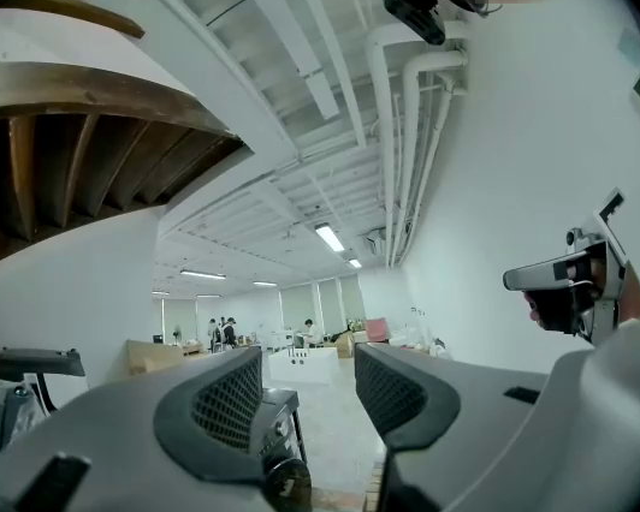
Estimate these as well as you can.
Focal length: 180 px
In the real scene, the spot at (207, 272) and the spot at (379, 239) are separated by 13.7 feet, point to point.
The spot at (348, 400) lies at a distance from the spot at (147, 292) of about 10.1 feet.
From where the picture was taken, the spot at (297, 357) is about 11.5 feet away.
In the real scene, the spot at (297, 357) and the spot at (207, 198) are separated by 11.2 feet, point to point.
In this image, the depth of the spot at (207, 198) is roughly 4.8 feet.
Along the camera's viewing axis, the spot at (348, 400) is 7.9 feet out.
